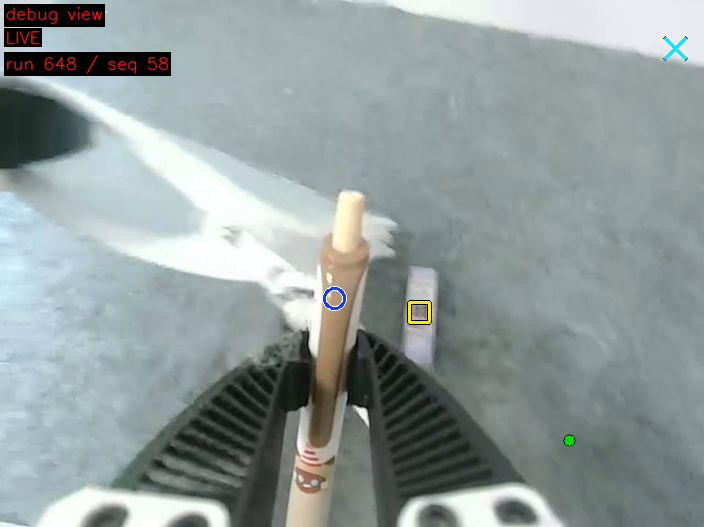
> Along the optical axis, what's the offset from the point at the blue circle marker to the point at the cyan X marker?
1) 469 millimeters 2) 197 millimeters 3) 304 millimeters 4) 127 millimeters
3
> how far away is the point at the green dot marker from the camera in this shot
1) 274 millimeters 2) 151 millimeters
1
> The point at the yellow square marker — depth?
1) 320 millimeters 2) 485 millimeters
1
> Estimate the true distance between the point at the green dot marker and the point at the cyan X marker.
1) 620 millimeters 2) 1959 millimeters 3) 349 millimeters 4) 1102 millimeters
3
